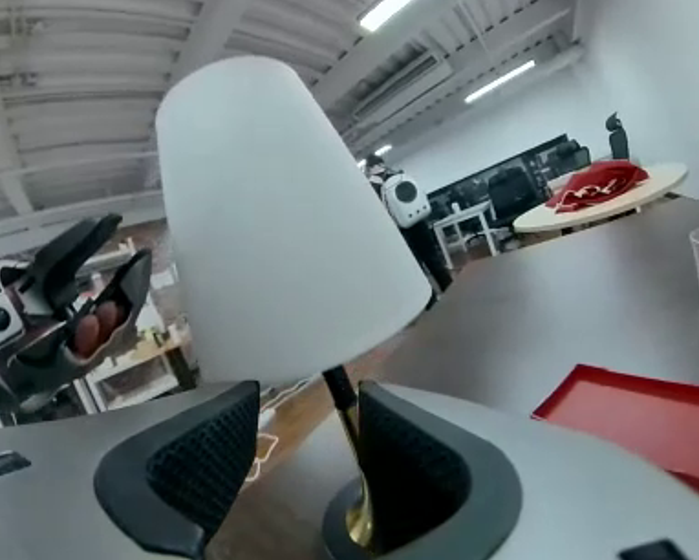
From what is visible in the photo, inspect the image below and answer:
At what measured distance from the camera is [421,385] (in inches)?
20.31

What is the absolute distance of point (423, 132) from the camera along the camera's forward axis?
4.980 metres

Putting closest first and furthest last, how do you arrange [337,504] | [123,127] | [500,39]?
[337,504] → [123,127] → [500,39]

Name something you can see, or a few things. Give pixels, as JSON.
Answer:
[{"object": "brass stem", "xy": [361, 520]}]

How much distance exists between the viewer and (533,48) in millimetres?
3553

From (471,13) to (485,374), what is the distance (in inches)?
170.63

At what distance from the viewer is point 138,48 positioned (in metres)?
1.383

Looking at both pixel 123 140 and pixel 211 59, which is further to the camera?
pixel 123 140

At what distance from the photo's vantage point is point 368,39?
8.100 feet

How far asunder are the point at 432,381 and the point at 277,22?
295.0 centimetres

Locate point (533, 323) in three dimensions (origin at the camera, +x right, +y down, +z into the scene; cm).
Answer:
(39.0, 9.7, 54.8)

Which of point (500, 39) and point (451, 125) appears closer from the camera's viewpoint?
point (500, 39)

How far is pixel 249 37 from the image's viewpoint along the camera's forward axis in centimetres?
189.7

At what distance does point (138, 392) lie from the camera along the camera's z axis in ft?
10.221

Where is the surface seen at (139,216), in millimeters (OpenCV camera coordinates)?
(-3149, -901, 3408)

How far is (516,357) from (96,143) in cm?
391.6

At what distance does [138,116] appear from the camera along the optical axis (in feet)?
7.044

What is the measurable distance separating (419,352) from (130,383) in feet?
13.961
